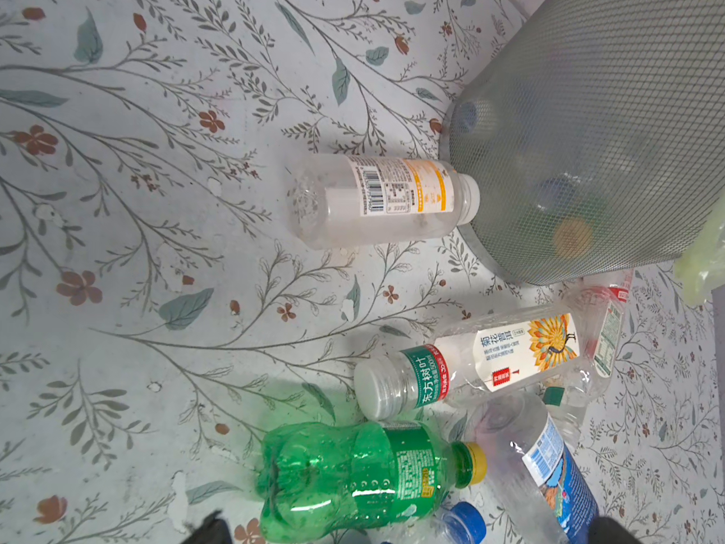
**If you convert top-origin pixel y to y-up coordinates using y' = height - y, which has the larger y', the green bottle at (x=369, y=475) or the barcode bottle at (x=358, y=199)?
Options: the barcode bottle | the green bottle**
the barcode bottle

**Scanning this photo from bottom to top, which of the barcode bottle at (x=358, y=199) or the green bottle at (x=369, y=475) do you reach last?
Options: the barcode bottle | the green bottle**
the barcode bottle

